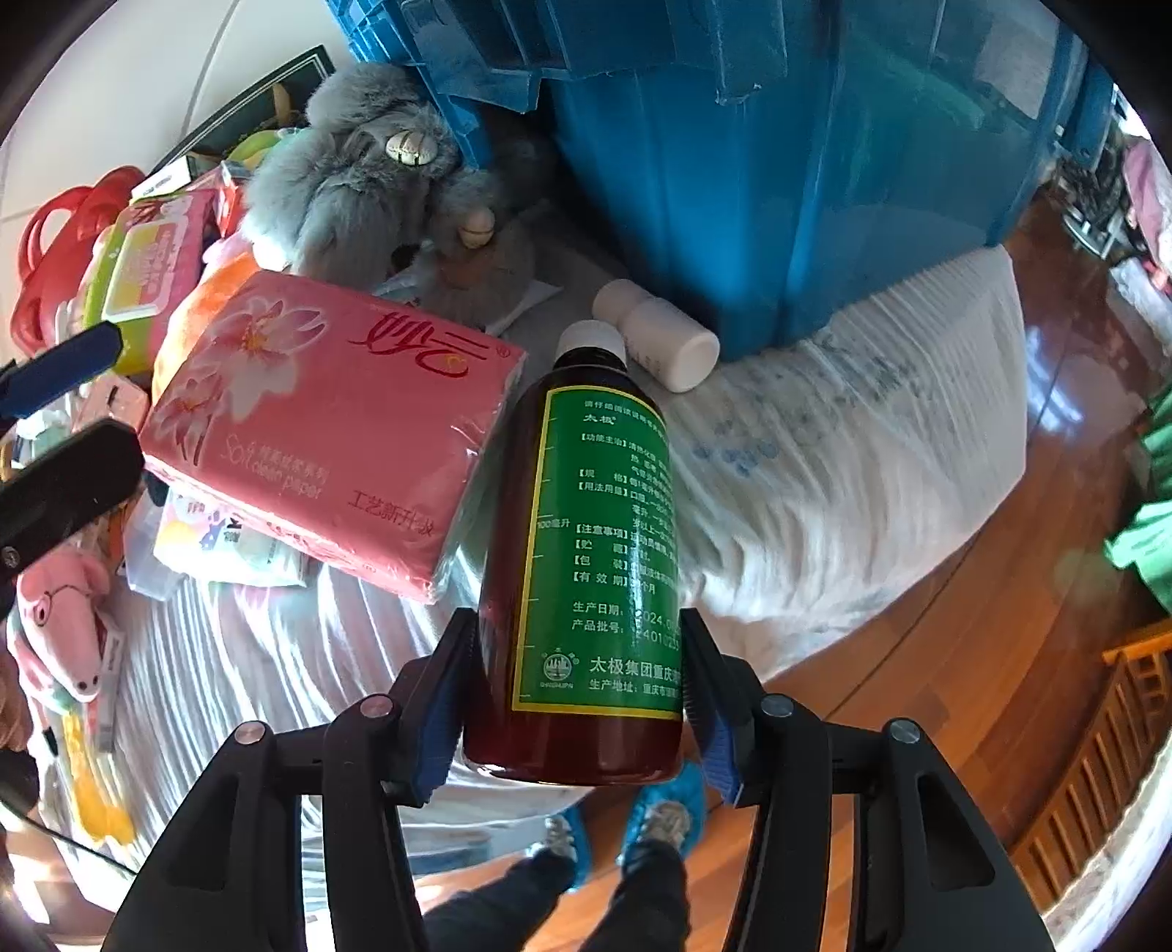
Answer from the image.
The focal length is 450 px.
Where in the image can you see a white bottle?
(659, 337)
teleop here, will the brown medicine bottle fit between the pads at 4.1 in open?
Yes.
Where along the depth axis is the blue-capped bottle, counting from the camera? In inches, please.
No blue-capped bottle visible.
